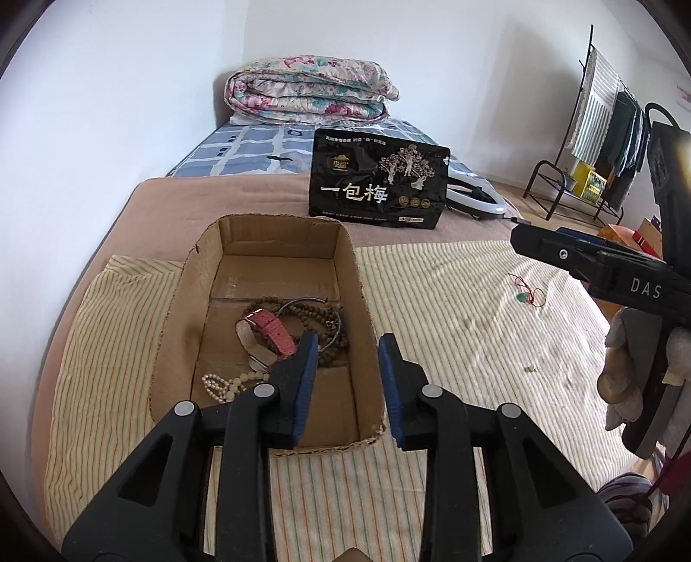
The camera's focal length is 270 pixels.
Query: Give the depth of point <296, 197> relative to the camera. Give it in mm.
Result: Along the camera's viewing axis, point <296, 197> is 484 mm out.
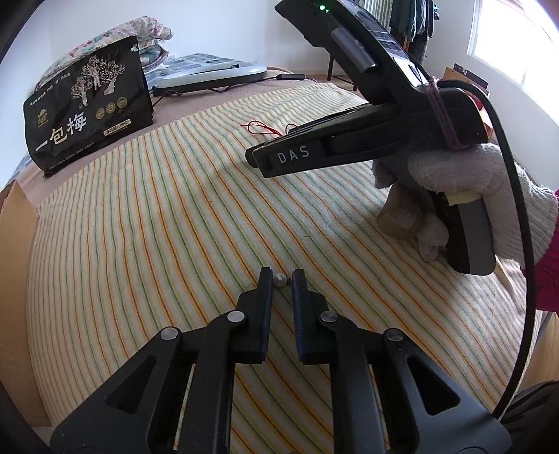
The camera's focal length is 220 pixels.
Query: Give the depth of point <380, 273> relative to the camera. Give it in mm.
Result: Along the camera's viewing axis, point <380, 273> is 127 mm out.
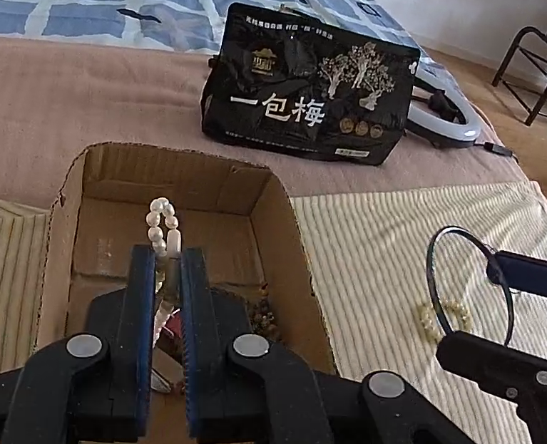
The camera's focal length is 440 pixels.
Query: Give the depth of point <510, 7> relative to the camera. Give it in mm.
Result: Along the camera's viewing axis, point <510, 7> is 1903 mm out.
